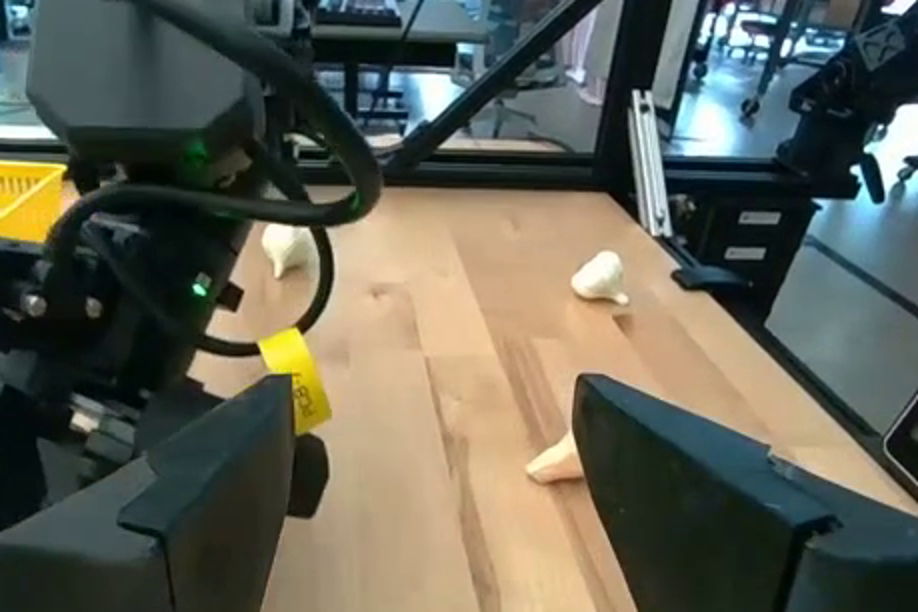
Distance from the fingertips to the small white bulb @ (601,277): 39.8 centimetres.
